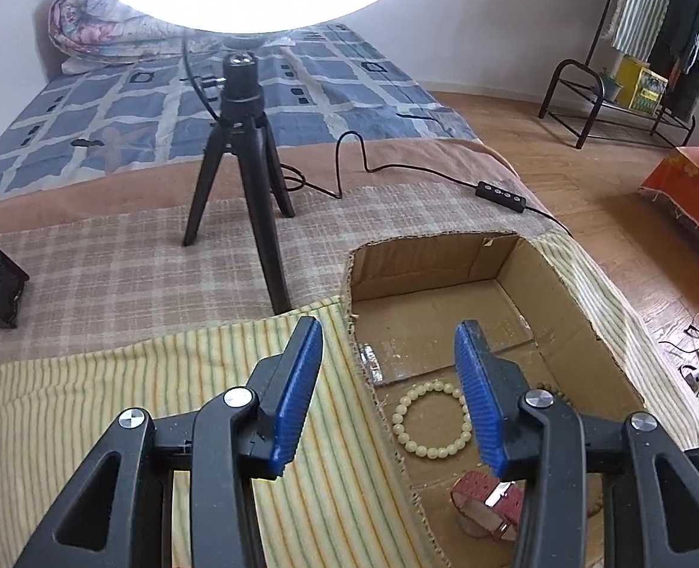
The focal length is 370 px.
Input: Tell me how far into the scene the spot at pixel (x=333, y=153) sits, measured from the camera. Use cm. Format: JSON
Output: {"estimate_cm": 46.9}
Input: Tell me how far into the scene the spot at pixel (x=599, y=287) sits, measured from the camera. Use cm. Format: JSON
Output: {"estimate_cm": 35.3}
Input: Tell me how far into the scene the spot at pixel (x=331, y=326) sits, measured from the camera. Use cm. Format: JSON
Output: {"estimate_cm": 29.9}
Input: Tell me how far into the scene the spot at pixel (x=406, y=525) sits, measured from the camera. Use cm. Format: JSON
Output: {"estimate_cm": 19.9}
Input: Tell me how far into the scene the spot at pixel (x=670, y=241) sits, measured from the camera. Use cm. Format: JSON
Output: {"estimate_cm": 103.3}
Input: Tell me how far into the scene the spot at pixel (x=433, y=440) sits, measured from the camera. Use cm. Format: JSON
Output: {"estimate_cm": 23.7}
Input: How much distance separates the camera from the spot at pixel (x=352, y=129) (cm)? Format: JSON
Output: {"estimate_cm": 55.1}
